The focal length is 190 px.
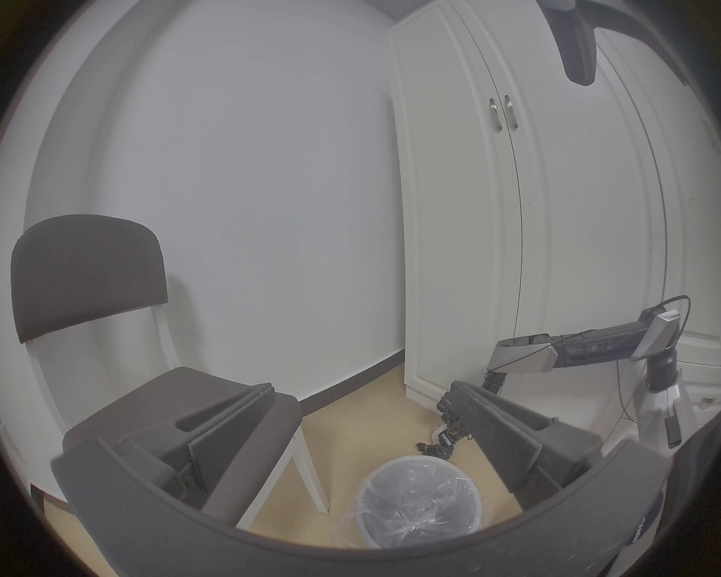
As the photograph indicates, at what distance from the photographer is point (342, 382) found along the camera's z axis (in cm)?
86.0

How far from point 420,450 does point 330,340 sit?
550 millimetres

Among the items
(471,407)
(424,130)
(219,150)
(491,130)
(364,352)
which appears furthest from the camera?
(364,352)

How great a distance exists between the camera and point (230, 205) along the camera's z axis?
503mm

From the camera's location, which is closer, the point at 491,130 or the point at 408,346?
the point at 491,130

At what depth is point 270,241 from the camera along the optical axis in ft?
1.972

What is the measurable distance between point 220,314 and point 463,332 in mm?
771

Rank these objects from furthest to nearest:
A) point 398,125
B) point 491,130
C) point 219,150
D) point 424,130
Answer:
point 398,125 → point 424,130 → point 219,150 → point 491,130

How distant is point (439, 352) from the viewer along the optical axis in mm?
652

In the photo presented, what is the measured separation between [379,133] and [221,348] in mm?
1156

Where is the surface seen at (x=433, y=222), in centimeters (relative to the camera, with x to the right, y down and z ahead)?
(24.1, -22.4, 60.1)

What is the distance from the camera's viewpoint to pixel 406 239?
0.699 metres

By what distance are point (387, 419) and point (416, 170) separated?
3.194 feet

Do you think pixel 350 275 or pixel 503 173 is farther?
pixel 350 275

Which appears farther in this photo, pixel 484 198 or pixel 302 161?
pixel 302 161

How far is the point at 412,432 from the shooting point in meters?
0.635

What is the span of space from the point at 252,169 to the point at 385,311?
835mm

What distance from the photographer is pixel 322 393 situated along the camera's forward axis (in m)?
0.794

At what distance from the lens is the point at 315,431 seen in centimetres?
66.5

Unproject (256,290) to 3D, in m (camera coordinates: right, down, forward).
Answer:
(-0.342, 0.003, 0.592)

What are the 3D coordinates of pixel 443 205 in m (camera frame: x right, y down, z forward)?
(0.263, -0.270, 0.563)

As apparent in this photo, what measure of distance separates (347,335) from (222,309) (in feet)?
1.675

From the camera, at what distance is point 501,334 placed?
18.59 inches
